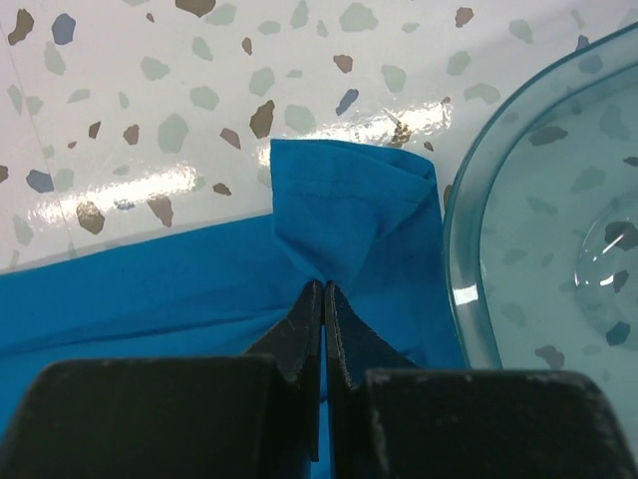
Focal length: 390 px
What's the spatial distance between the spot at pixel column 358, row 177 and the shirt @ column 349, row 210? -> 1.8 centimeters
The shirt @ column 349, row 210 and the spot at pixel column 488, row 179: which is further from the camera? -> the shirt @ column 349, row 210
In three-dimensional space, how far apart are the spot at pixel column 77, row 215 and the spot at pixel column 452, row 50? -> 22.4 centimeters
